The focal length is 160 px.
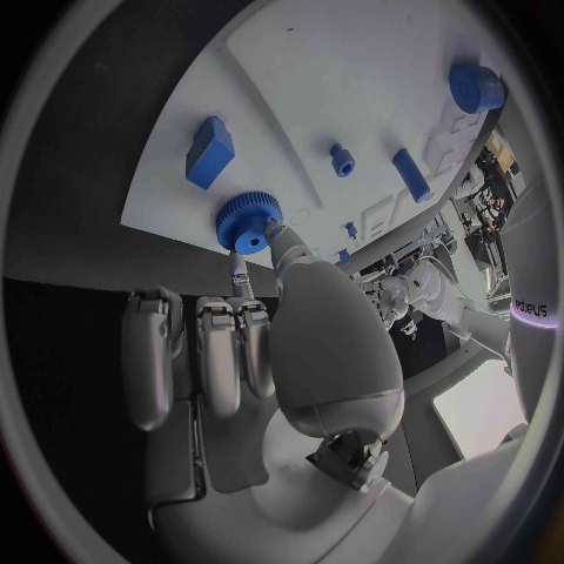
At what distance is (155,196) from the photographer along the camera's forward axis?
8.0cm

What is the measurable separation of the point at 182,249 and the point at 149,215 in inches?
2.33

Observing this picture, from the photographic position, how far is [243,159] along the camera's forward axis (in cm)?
8.7

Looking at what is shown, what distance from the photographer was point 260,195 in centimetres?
11.3

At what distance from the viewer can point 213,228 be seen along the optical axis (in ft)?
0.431

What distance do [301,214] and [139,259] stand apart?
0.573 feet

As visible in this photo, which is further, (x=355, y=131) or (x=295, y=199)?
(x=295, y=199)

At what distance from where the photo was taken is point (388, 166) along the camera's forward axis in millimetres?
108

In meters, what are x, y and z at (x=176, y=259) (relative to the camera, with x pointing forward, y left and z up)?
(0.154, 0.113, 0.019)

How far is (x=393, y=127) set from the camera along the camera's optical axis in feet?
0.237

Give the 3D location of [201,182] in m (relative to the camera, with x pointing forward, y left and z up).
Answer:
(0.063, 0.035, 0.036)

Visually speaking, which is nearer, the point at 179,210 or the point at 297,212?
the point at 179,210

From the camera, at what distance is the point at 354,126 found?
0.234 feet

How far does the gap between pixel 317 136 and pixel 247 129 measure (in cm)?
4.0

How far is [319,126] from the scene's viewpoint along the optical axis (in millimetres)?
69

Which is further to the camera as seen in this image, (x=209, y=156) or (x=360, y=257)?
(x=360, y=257)

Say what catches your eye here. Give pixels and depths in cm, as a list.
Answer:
- blue block (209, 152): 5.2 cm
- gear (248, 222): 11.7 cm

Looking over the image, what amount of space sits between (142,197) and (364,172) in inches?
6.69
